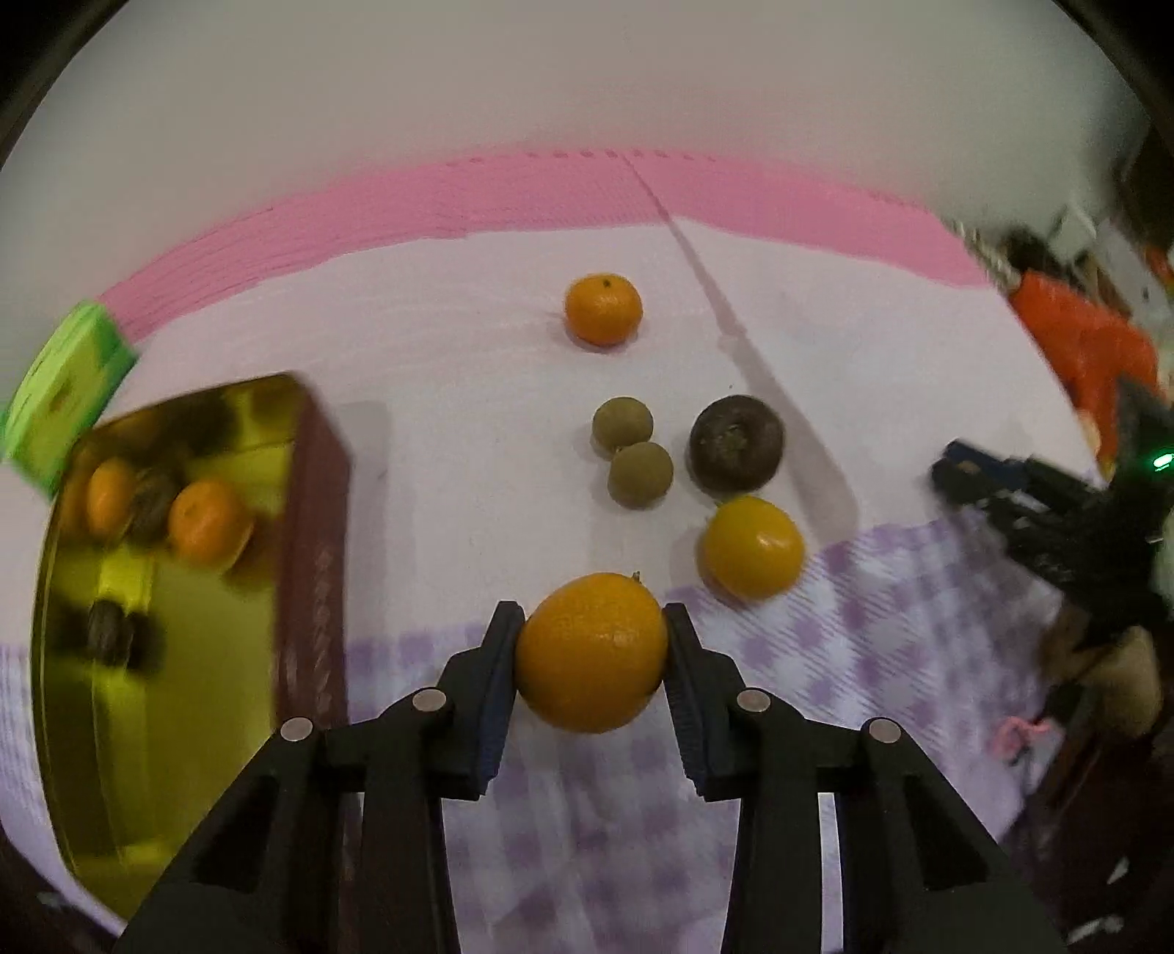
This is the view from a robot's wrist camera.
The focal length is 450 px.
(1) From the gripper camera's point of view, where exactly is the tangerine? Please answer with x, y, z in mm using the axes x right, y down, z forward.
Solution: (7, -89, 202)
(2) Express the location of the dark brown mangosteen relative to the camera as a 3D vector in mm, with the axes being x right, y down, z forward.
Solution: (60, -22, 175)
